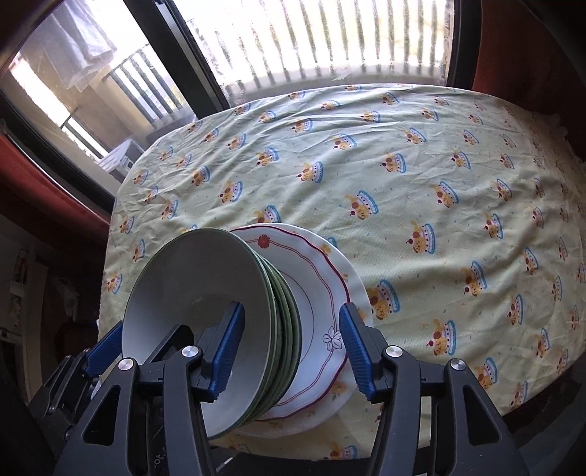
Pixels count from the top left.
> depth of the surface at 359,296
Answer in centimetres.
The surface at 359,296 sits about 17.9 cm away.
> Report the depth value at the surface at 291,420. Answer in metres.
I'd say 0.151 m.
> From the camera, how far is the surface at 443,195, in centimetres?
Roughly 23.7 cm from the viewpoint.
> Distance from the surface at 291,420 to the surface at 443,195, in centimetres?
30.3 cm or so.
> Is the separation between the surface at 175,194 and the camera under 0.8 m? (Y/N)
Y.
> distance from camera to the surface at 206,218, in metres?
0.300 m or so.
